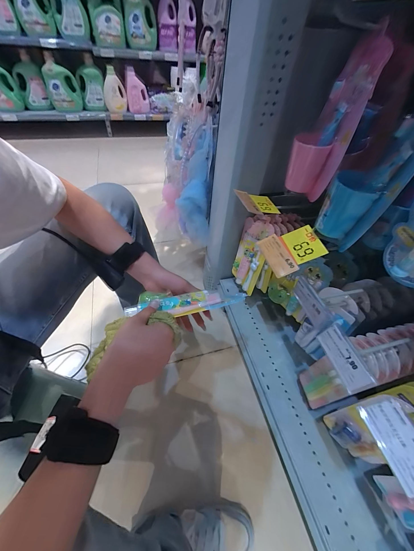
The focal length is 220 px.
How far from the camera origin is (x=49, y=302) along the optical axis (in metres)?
0.401

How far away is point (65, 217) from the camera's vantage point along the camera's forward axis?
0.382 m

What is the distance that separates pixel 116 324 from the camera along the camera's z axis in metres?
0.302

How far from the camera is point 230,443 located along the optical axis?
1.970ft

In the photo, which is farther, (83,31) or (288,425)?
(83,31)

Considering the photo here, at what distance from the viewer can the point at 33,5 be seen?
1316mm

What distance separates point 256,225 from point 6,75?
214.0 cm

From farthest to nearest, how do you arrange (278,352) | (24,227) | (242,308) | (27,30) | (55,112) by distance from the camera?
(55,112)
(27,30)
(242,308)
(278,352)
(24,227)

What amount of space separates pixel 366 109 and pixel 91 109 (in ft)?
6.846

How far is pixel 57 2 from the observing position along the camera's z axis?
1.334 m

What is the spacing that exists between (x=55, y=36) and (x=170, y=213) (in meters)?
1.661

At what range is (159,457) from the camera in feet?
1.869

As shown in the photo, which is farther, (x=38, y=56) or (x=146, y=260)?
(x=38, y=56)

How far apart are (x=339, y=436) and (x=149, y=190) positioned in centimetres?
151.5

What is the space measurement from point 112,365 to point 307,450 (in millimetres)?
473

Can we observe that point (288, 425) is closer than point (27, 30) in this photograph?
Yes

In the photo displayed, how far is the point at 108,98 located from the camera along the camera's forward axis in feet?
5.589

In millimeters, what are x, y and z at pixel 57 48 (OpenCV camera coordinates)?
(-988, -1504, 1472)

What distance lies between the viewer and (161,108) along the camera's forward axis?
1.851 meters

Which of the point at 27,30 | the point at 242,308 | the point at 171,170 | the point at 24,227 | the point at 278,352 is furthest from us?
the point at 27,30

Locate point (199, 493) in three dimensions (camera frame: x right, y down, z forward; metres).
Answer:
(-0.018, 0.520, 0.529)

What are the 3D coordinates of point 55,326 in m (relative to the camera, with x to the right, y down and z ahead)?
(-0.290, 0.097, 0.424)

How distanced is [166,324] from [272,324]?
1.438 ft
